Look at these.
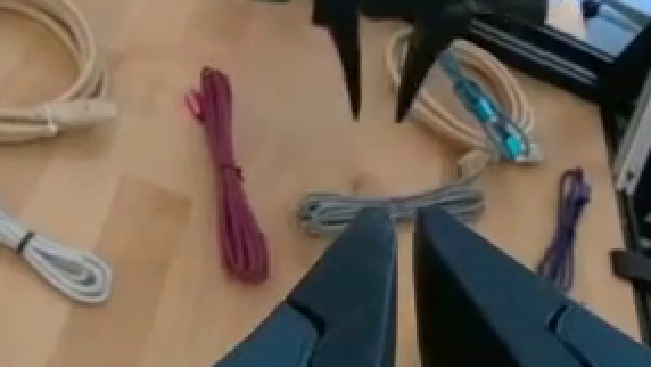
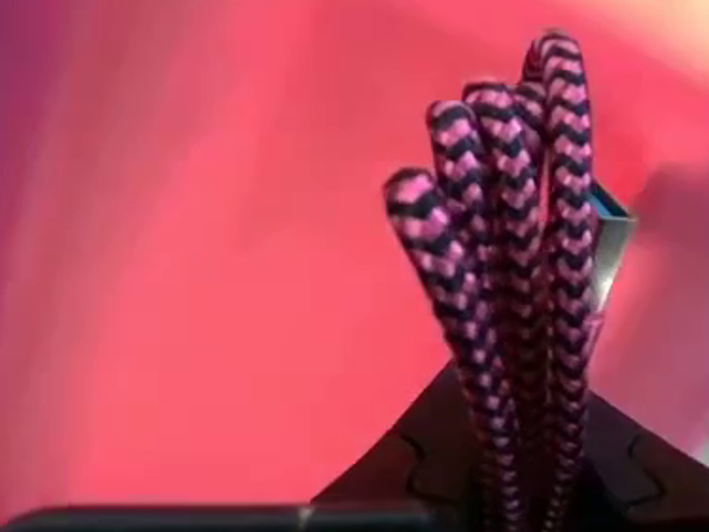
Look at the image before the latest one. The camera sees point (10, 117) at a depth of 0.469 metres.
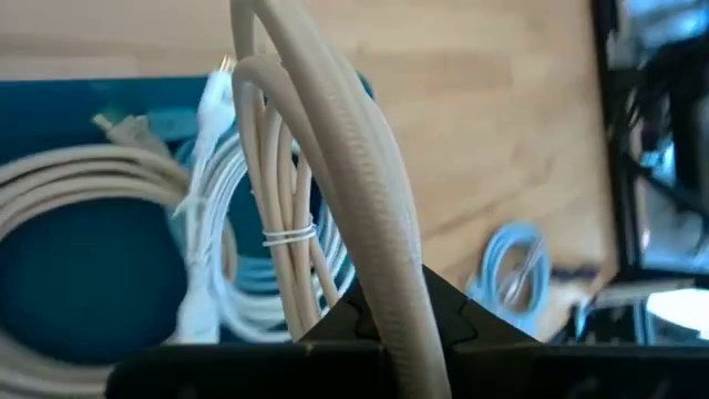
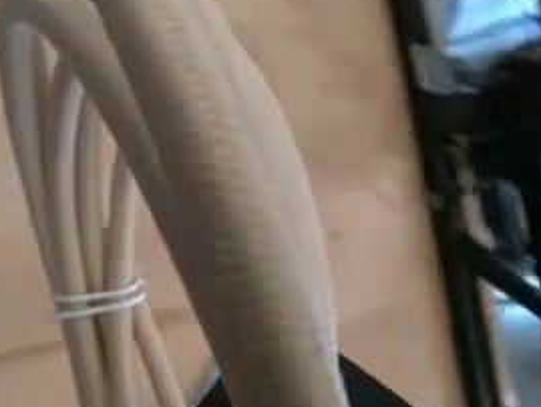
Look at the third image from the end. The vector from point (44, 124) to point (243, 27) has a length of 0.059 metres.
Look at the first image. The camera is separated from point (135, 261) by 0.465 metres.
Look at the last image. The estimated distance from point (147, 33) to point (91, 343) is 0.080 metres.
